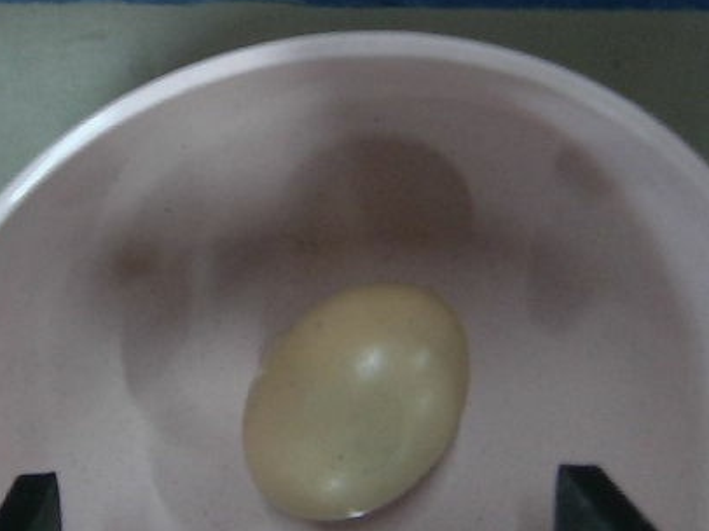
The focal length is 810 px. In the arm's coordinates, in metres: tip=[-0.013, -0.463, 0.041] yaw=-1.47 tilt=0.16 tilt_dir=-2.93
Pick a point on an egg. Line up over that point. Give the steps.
Egg: pixel (357, 400)
Going straight down, the gripper lands at: (297, 469)
Offset right in the picture ~ 0.012 m
Offset up in the picture ~ 0.015 m
Picture right, in the arm's axes = (cos(yaw), sin(yaw)) = (cos(-1.47), sin(-1.47)) = (0.101, -0.995)
Picture up, in the arm's axes = (-sin(yaw), cos(yaw)) = (0.995, 0.101)
Move = offset right * picture right + offset up * picture up = 0.012 * (0.101, -0.995) + 0.015 * (0.995, 0.101) = (0.016, -0.010) m
New position = tip + move = (-0.013, -0.463) + (0.016, -0.010) = (0.003, -0.473) m
Length of the move = sqrt(0.016**2 + (-0.010)**2) = 0.019 m
Lined up before moving (within 0.02 m)? 0.019 < 0.02, so yes
